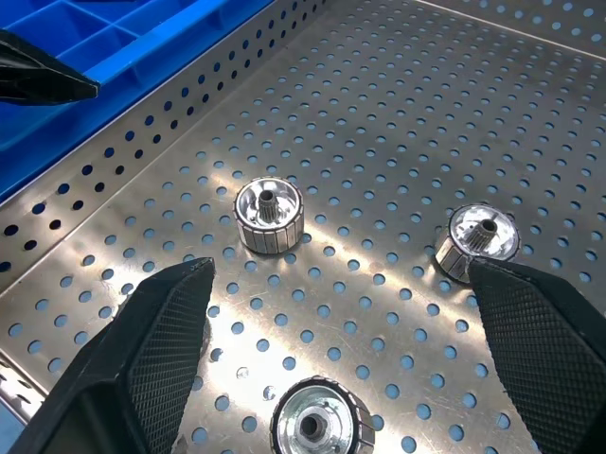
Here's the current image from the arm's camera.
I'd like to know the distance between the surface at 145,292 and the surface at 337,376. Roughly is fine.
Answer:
About 15 centimetres.
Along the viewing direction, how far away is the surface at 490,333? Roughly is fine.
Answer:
About 9 centimetres.
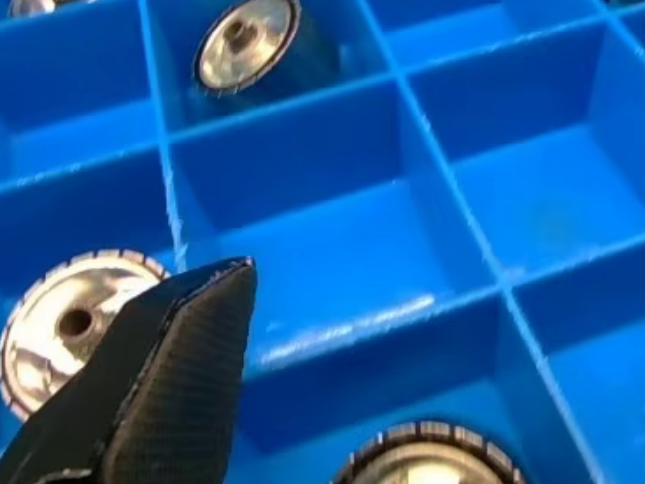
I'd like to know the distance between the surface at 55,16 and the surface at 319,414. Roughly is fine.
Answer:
About 12 centimetres.
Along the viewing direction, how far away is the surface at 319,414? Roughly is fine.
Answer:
About 13 centimetres.
